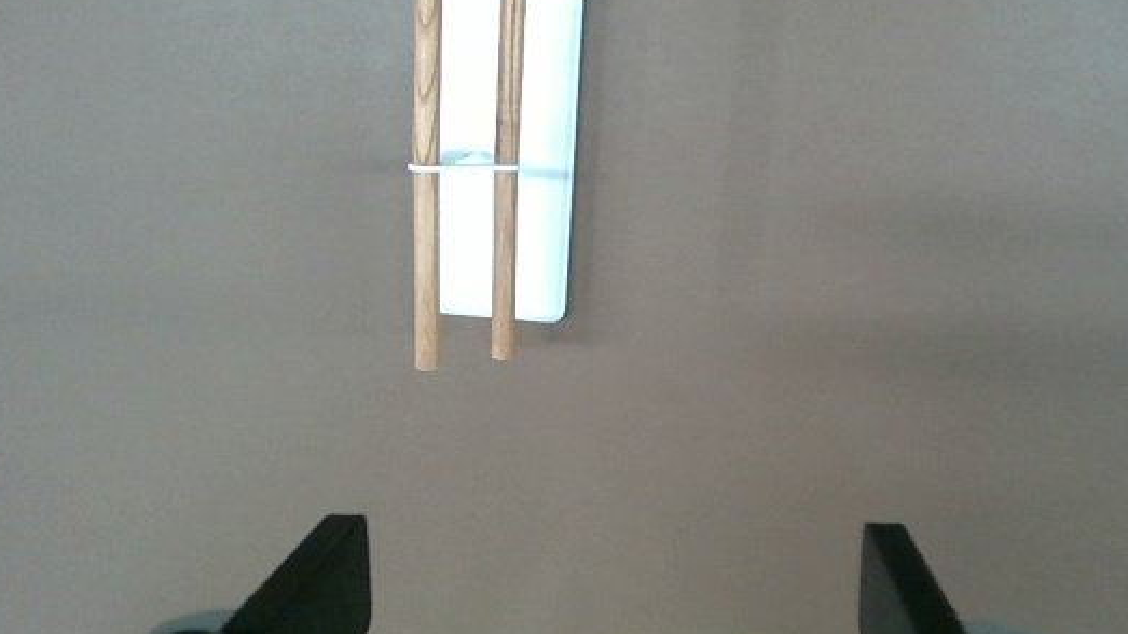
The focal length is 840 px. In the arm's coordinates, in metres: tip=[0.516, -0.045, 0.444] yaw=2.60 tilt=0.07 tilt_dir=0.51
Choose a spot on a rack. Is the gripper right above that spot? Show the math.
Rack: pixel (503, 169)
Going straight down, the gripper lands at: (676, 249)
Offset right in the image ≈ -0.098 m
Offset up in the image ≈ 0.064 m
Image right, in the arm's axes = (cos(yaw), sin(yaw)) = (cos(2.60), sin(2.60)) = (-0.857, 0.516)
Image up, in the arm's axes = (-sin(yaw), cos(yaw)) = (-0.516, -0.857)
Move = offset right · image right + offset up · image up = -0.098 · (-0.857, 0.516) + 0.064 · (-0.516, -0.857) = (0.051, -0.105) m
New position = tip + move = (0.516, -0.045) + (0.051, -0.105) = (0.567, -0.150) m
Distance to move = √(0.051² + (-0.105)²) = 0.117 m
Lined up (within 0.02 m)? 0.117 ≥ 0.02, so no
